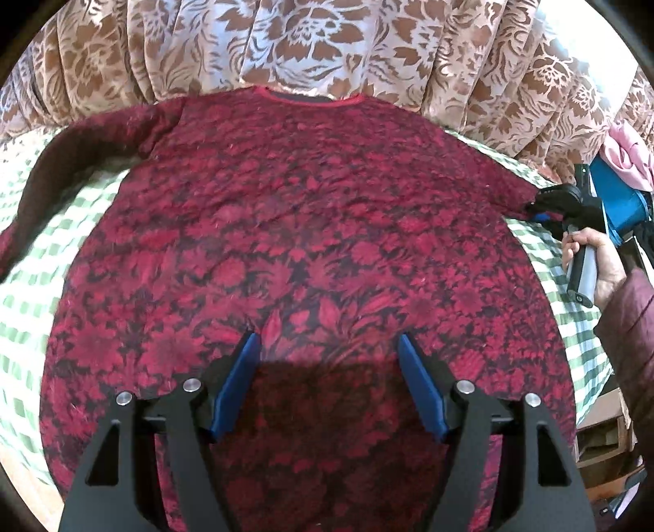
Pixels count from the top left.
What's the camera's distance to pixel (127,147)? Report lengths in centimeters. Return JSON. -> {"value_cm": 16.9}
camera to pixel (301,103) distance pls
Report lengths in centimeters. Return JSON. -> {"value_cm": 29.4}
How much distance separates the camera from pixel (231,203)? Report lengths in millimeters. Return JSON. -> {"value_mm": 157}
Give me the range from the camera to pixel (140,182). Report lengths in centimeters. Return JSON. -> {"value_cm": 15.5}
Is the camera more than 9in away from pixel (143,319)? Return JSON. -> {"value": false}
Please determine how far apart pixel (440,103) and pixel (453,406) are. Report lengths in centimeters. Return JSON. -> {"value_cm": 54.9}
